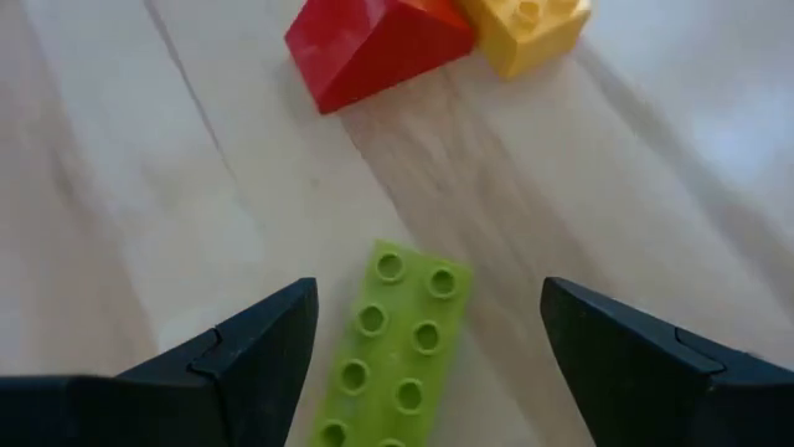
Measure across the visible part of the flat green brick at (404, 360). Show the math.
Physical span ≈ 3.1 cm
Endpoints: (340, 340), (445, 373)
Apparent span = √((445 − 340)² + (373 − 340)²) = 110 px
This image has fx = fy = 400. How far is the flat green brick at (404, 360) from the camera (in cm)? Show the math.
Distance from the camera = focal length × physical span ÷ apparent span = 400 × 3.1 ÷ 110 = 11.3 cm
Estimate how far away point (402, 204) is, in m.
0.139
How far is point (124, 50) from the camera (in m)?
0.157
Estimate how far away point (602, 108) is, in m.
0.151
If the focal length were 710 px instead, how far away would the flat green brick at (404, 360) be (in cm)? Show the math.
Distance from the camera = focal length × physical span ÷ apparent span = 710 × 3.1 ÷ 110 = 20.0 cm
